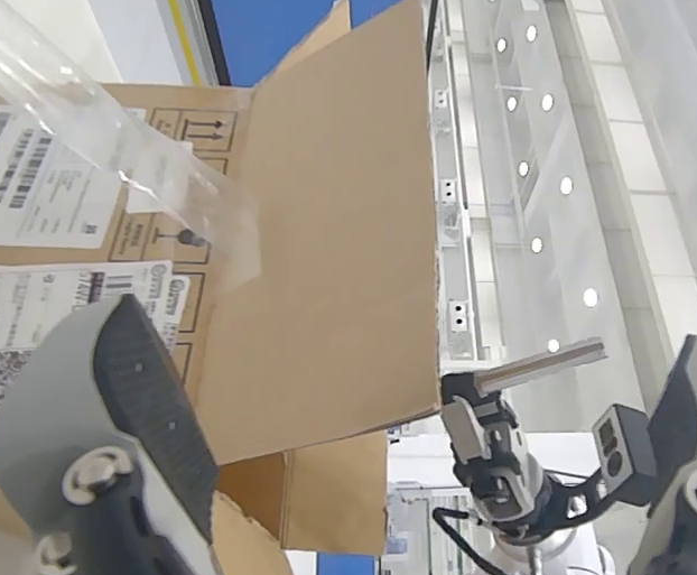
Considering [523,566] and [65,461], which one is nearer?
[65,461]

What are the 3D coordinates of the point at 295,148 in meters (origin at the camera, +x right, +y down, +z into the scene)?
(-0.026, -0.069, 0.274)

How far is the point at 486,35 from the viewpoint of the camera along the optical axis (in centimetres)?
779.0

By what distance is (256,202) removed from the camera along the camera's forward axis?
0.269 metres

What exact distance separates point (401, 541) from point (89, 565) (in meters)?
7.177

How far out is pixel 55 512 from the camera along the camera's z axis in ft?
0.271

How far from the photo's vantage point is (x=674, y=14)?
4934 millimetres

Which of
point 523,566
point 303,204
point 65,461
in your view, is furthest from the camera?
point 523,566

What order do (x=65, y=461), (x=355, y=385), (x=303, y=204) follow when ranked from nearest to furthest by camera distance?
(x=65, y=461) < (x=355, y=385) < (x=303, y=204)

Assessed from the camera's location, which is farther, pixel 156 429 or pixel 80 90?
pixel 80 90

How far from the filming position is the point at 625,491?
1.150ft

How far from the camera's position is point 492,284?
22.803ft

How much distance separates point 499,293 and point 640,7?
3578 mm

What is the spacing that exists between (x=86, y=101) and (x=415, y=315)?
143 mm

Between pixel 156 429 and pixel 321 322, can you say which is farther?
pixel 321 322

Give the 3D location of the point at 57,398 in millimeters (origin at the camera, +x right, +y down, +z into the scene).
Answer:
(-48, 18, 93)

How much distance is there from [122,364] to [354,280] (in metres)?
0.116

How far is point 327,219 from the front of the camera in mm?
235

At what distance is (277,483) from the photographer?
500 mm

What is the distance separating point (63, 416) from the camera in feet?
0.297

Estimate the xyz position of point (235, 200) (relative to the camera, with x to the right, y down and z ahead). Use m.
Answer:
(-0.052, -0.041, 0.258)

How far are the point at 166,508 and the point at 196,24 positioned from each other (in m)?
2.805

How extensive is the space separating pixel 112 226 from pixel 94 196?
0.024 meters
